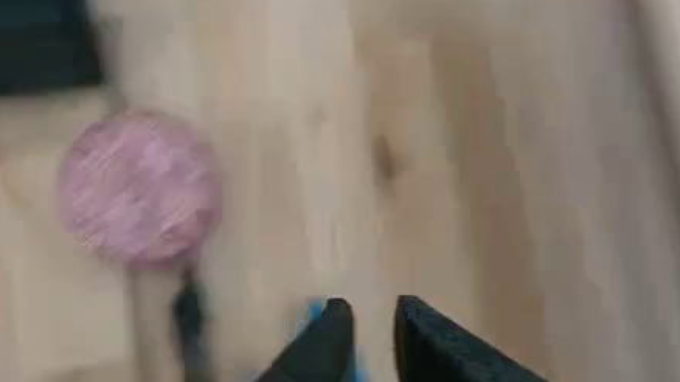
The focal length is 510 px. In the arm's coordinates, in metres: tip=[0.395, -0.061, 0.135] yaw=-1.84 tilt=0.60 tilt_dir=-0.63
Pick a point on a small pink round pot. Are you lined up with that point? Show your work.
Small pink round pot: at (140, 188)
Where the gripper would land if lowered straight down: (276, 323)
Offset right in the picture ~ -0.062 m
Offset up in the picture ~ 0.051 m
Picture right, in the arm's axes = (cos(yaw), sin(yaw)) = (cos(-1.84), sin(-1.84)) = (-0.266, -0.964)
Picture up, in the arm's axes = (-sin(yaw), cos(yaw)) = (0.964, -0.266)
Move = offset right * picture right + offset up * picture up = -0.062 * (-0.266, -0.964) + 0.051 * (0.964, -0.266) = (0.066, 0.046) m
New position = tip + move = (0.395, -0.061) + (0.066, 0.046) = (0.461, -0.015) m
Length of the move = sqrt(0.066**2 + 0.046**2) = 0.080 m
Lined up (within 0.02 m)? 0.080 >= 0.02, so no
